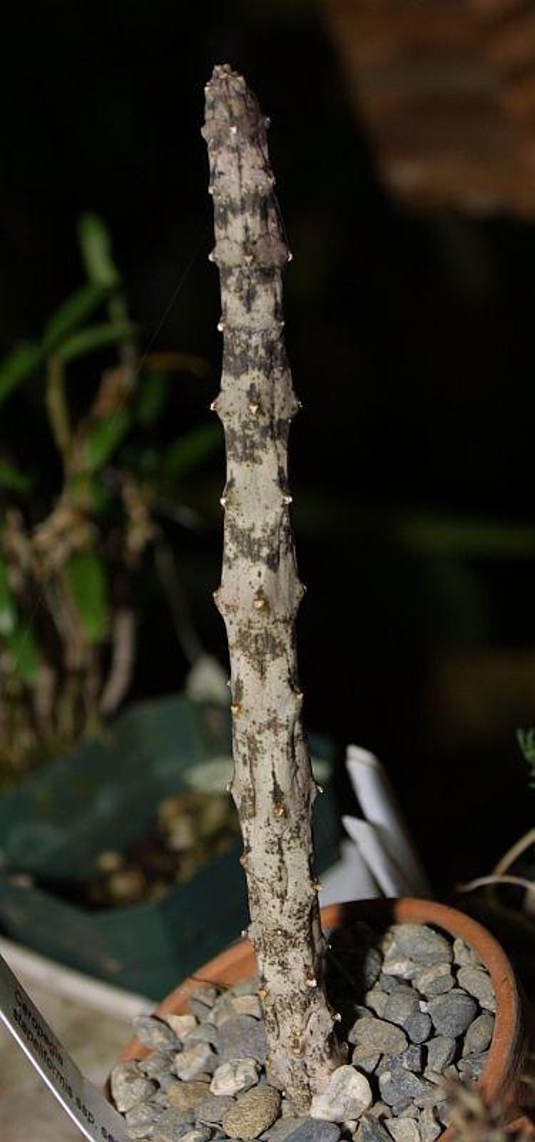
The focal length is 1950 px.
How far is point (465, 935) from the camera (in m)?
0.414
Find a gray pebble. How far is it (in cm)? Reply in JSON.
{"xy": [417, 944], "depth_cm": 42.0}
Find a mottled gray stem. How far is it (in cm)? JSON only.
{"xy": [268, 601], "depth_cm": 36.1}
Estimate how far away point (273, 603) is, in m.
0.362
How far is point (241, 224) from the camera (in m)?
0.343
